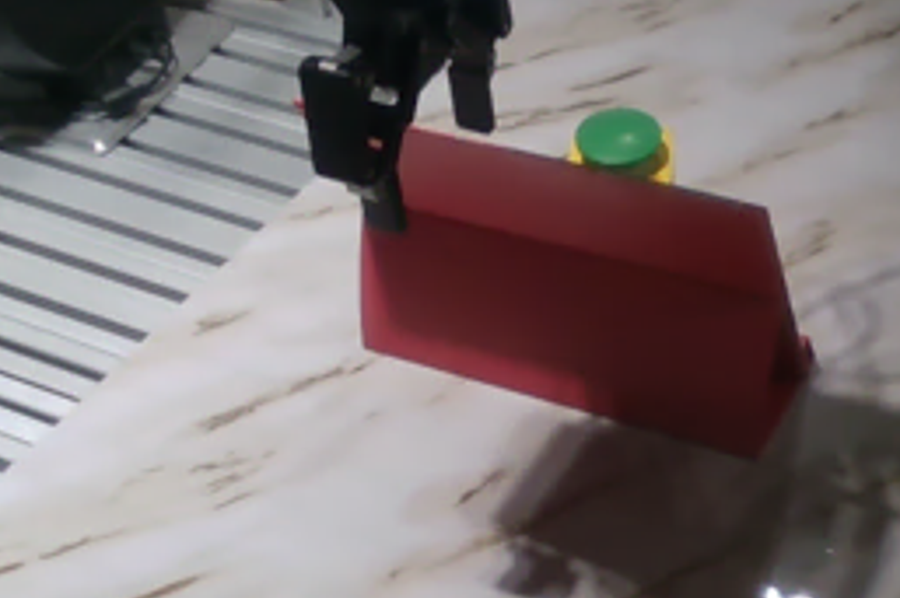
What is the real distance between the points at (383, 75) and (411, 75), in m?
0.014
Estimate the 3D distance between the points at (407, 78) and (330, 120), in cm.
4.5
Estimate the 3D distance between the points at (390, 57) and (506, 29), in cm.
10.6
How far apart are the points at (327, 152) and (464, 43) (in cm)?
9.5
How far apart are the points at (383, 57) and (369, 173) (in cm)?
5.4
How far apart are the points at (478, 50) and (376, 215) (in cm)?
9.9
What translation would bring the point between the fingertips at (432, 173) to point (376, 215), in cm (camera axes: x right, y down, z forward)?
-2.3, 2.9, -4.0
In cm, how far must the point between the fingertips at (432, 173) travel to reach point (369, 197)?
6.0
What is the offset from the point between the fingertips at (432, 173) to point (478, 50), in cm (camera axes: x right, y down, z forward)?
2.7, -5.6, -3.0
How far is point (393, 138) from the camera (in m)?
0.776
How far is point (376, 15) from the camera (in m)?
0.735
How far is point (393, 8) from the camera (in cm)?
73.2
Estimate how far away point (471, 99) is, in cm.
85.6
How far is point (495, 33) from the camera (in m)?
0.841
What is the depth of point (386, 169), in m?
0.778
